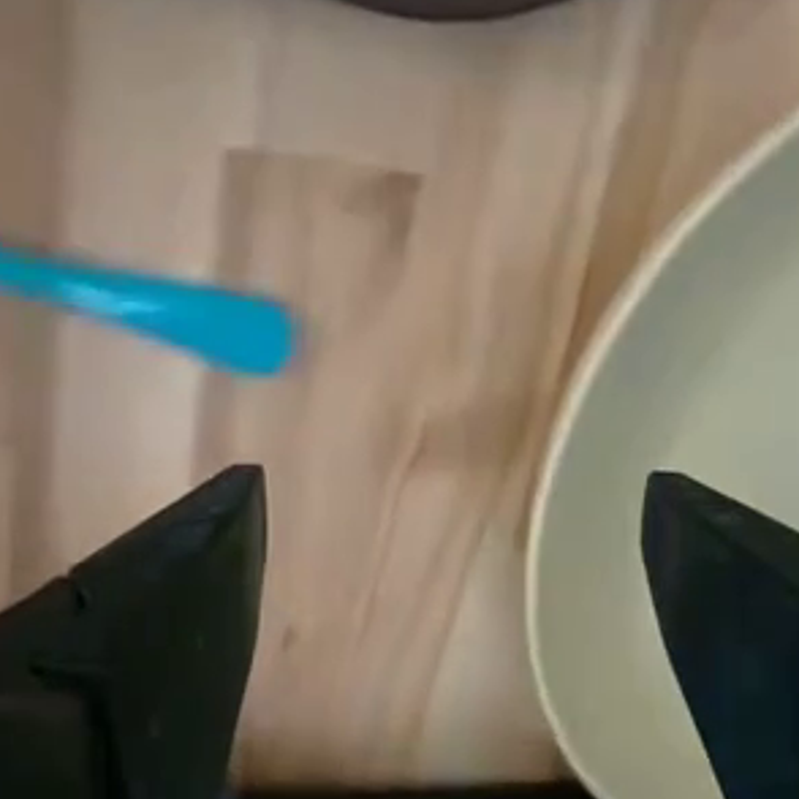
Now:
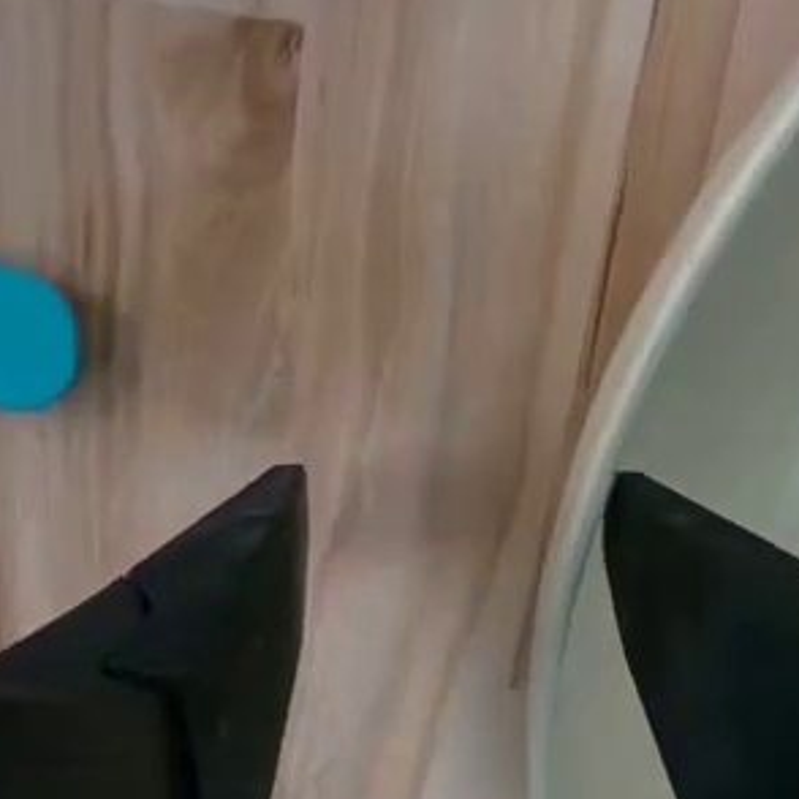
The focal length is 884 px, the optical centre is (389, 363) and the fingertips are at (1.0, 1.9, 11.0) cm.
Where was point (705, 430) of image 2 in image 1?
[633, 402]
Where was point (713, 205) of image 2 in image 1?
[638, 282]
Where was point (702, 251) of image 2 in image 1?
[626, 311]
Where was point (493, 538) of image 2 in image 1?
[506, 463]
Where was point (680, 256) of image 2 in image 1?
[614, 313]
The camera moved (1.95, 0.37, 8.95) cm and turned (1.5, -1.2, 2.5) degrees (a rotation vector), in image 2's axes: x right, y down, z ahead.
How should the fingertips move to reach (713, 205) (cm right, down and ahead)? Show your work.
Same point in image 1: (638, 282)
Lens distortion: small
Corrected for the turn = (638, 282) rotated by (-1.5, 1.2, -2.5) degrees = (654, 294)
Shift in y = 294 - 205 = 89 px
Pixels from centre = 294 - 363 = -69 px
Depth = (focal length × move down - pixels from centre × move ahead) / shift = (884 × 0.37 - (-69) × 8.95) / 89 = (327.08 - (-617.55)) / 89 = 944.63 / 89 = 10.6 cm
Right of the camera = (x - centre x) × depth / focal length = (713 - 389) × 10.6 / 884 = 3.9 cm
Down from the camera = (y - centre y) × depth / focal length = (205 - 363) × 10.6 / 884 = -1.9 cm
From the fingertips = (right, down, depth) - fingertips = (3.9, -1.9, 10.6) - (1.0, 1.9, 11.0) = (2.9, -3.8, -0.4) cm
Between the fingers? no
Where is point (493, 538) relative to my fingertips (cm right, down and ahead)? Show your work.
Same point in image 1: (506, 463)
Lens distortion: small
Corrected for the turn = (506, 463) rotated by (-1.5, 1.2, -2.5) degrees = (530, 481)
Shift in y = 481 - 538 = -57 px
Pixels from centre = 481 - 363 = 118 px
Depth = (focal length × move down - pixels from centre × move ahead) / shift = (884 × 0.37 - 118 × 8.95) / (-57) = (327.08 - 1056.1) / (-57) = -729.02 / (-57) = 12.8 cm
Right of the camera = (x - centre x) × depth / focal length = (493 - 389) × 12.8 / 884 = 1.5 cm
Down from the camera = (y - centre y) × depth / focal length = (538 - 363) × 12.8 / 884 = 2.5 cm
From the fingertips = (right, down, depth) - fingertips = (1.5, 2.5, 12.8) - (1.0, 1.9, 11.0) = (0.5, 0.6, 1.8) cm
Between the fingers? no
